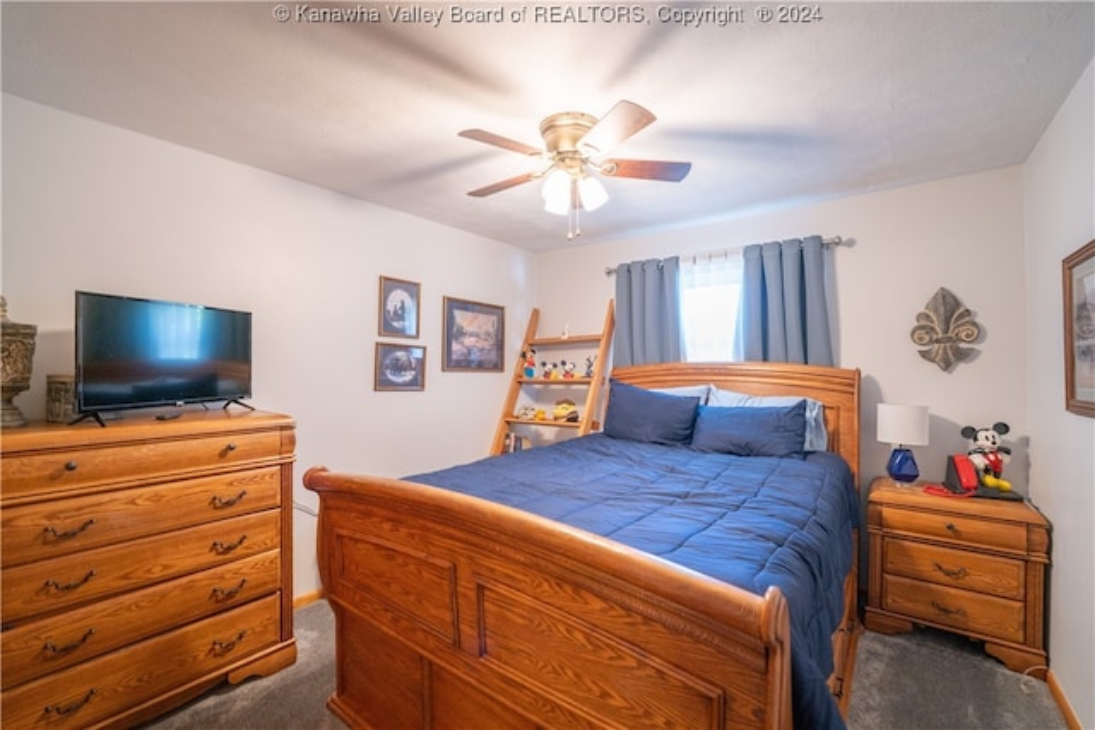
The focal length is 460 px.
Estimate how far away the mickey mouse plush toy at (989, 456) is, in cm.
231.1
